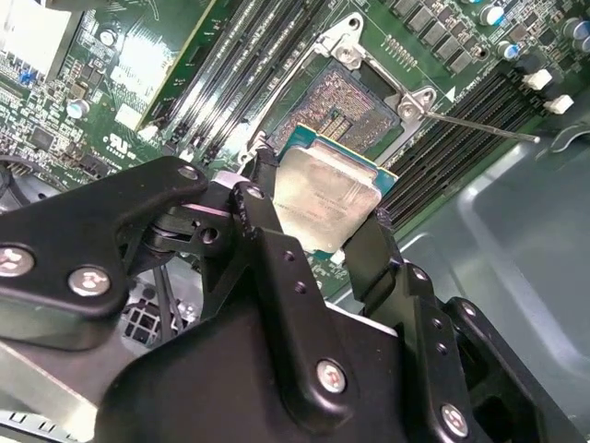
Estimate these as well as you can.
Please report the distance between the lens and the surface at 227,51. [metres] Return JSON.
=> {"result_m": 0.185}
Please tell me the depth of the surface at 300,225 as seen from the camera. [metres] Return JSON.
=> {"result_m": 0.150}
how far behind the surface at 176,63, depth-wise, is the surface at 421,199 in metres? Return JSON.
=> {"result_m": 0.073}
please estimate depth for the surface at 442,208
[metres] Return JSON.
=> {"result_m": 0.237}
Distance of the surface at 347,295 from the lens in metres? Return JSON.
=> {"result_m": 0.275}
